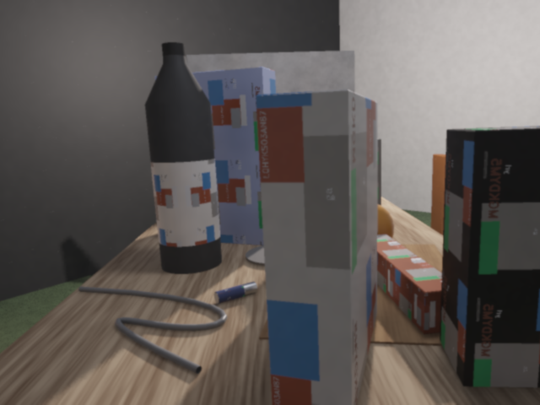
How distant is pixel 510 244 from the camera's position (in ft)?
0.88

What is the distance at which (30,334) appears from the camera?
1.400 ft

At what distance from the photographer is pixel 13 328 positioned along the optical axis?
2090 millimetres

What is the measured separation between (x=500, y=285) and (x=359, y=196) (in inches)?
4.62

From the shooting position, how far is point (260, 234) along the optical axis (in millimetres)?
688

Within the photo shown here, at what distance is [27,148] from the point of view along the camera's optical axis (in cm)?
246.8

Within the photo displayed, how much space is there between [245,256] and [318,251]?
0.38m

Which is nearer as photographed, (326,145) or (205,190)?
(326,145)

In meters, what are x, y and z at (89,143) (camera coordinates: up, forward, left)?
(0.380, 2.714, 1.162)

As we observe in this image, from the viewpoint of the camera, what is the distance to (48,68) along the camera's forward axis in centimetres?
250.5

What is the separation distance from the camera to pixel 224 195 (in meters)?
0.70

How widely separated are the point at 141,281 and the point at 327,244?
1.251ft

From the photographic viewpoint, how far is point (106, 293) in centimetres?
51.9

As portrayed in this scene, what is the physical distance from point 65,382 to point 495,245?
348 mm

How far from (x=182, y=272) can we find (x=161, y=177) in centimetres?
13.3

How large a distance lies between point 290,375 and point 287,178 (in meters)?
0.13

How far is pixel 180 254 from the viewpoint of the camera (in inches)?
22.40

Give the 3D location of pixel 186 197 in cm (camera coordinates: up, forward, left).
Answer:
(0.7, 55.5, 11.1)

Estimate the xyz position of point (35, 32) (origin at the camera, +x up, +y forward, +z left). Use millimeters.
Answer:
(982, 2441, 1348)
